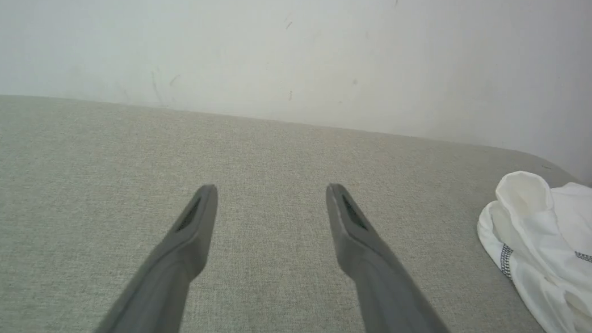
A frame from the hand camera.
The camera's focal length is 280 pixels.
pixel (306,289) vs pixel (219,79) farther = Pixel (219,79)
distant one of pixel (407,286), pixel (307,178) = Pixel (307,178)
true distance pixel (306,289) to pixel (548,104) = 31.5 inches
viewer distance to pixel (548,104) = 26.4 inches
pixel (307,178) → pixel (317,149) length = 2.8 inches
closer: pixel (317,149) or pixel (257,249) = Pixel (257,249)
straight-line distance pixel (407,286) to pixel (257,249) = 6.6 inches
